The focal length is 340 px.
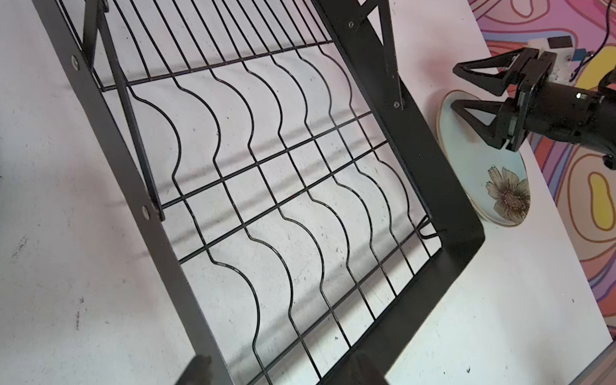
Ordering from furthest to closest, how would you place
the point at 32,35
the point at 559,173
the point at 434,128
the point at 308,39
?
the point at 559,173, the point at 434,128, the point at 308,39, the point at 32,35

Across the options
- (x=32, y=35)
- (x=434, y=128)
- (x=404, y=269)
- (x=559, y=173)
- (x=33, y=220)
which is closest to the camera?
(x=33, y=220)

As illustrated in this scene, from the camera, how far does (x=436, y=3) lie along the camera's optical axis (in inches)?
25.16

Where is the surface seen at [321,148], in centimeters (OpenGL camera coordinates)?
(1.2, 4.1, -34.3)

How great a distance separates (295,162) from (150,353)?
18.5 centimetres

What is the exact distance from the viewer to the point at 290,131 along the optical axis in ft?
1.075

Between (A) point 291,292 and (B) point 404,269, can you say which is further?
(B) point 404,269

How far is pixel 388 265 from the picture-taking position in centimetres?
34.7

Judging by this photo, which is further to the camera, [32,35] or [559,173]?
[559,173]

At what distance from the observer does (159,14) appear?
0.282 metres

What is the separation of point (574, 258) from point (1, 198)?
757 mm

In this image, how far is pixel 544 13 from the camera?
68.3 cm

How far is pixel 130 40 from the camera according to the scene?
263mm

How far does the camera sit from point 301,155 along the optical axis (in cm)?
32.5

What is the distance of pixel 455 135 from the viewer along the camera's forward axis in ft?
1.687

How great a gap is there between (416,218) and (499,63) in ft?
0.717

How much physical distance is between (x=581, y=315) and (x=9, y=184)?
72.3 cm

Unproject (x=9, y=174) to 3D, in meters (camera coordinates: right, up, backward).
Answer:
(-0.191, 0.011, -0.201)

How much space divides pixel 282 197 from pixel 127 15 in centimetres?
19.3

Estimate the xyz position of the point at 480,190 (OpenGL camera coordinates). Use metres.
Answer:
(0.242, 0.003, -0.502)

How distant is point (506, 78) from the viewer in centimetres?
40.3

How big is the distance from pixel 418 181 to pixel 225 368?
27.6 centimetres

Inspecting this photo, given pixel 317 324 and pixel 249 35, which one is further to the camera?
pixel 249 35
